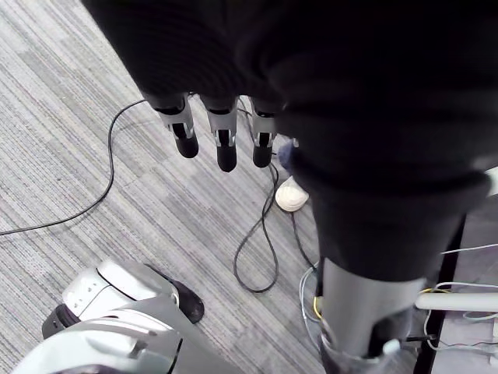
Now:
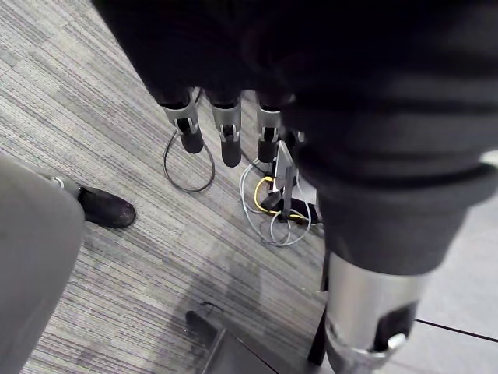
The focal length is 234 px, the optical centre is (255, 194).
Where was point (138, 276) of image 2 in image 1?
out of view
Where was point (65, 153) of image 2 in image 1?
[161, 248]
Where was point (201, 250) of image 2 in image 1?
[256, 358]
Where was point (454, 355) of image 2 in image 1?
out of view
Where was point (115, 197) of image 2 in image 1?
[191, 292]
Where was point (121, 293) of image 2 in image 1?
out of view
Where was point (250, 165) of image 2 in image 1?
[310, 268]
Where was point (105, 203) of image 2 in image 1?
[184, 299]
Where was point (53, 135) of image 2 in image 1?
[155, 232]
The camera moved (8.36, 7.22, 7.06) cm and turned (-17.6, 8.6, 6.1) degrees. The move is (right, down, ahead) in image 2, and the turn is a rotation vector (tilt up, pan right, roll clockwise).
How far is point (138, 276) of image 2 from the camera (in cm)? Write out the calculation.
In image 1: out of view, so can't triangulate
Depth by eye: about 53.3 cm
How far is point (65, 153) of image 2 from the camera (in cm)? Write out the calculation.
In image 1: (161, 248)
Lens distortion: small
Corrected for the turn = (161, 248) rotated by (17.6, -8.6, -6.1) degrees = (124, 188)
Parallax in x = 124 - 65 = 59 px
Pixels from centre = 124 - 255 = -131 px
Depth = (focal length * move right - pixels from centre * move ahead) / parallax = (234 * 8.36 - (-131) * 7.06) / 59 = (1956.24 - (-924.86)) / 59 = 2881.1 / 59 = 48.8 cm
